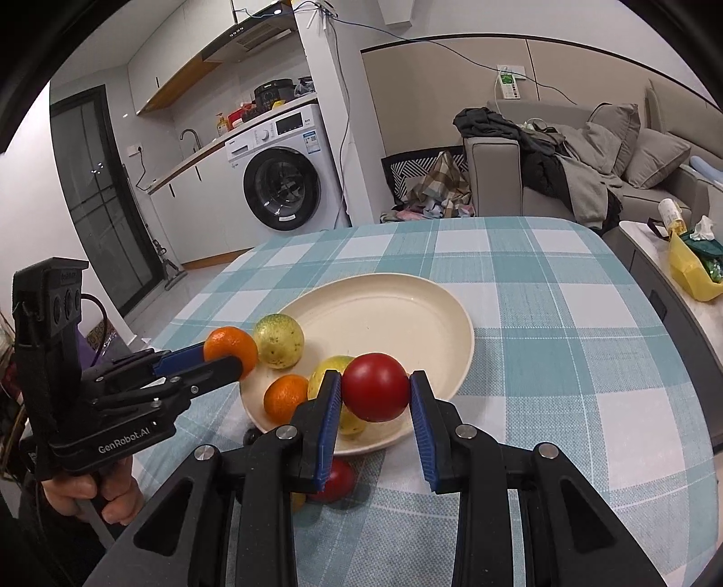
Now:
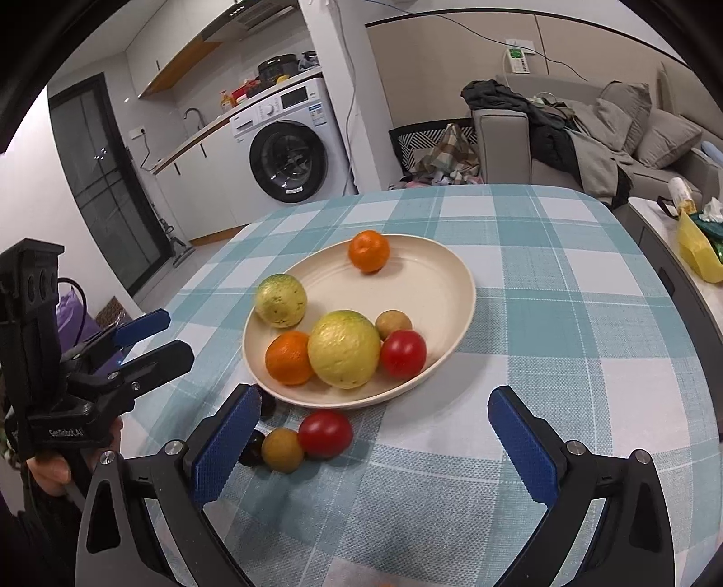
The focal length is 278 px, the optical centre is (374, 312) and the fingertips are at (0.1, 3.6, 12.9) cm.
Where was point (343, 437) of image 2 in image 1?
[344, 483]
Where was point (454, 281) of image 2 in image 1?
[452, 322]
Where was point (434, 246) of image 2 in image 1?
[430, 286]
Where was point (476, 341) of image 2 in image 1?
[474, 383]
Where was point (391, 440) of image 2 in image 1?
[392, 484]
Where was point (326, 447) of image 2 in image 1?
[328, 492]
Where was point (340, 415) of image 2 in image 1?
[340, 462]
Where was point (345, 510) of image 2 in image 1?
[349, 550]
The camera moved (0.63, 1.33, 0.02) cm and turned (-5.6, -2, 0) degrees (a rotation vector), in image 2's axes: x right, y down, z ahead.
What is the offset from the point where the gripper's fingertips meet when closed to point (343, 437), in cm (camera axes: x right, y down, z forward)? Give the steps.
Match in image 1: (344, 483)
Lens distortion: too large to triangulate
Depth ≈ 15.2 cm
Right of the camera ≈ -1.8 cm
Down from the camera ≈ 7.4 cm
From the fingertips = (right, down, depth) − fingertips = (-1.8, 7.4, 15.2) − (0.1, 3.6, 12.9) = (-1.9, 3.8, 2.3) cm
Would the fingertips close on that exact spot? no
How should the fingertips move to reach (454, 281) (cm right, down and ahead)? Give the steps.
Match in image 1: (452, 322)
Lens distortion: too large to triangulate
Depth ≈ 23.8 cm
Right of the camera ≈ 7.1 cm
Down from the camera ≈ -2.8 cm
From the fingertips = (right, down, depth) − fingertips = (7.1, -2.8, 23.8) − (0.1, 3.6, 12.9) = (7.0, -6.4, 10.9) cm
Would the fingertips close on that exact spot? no
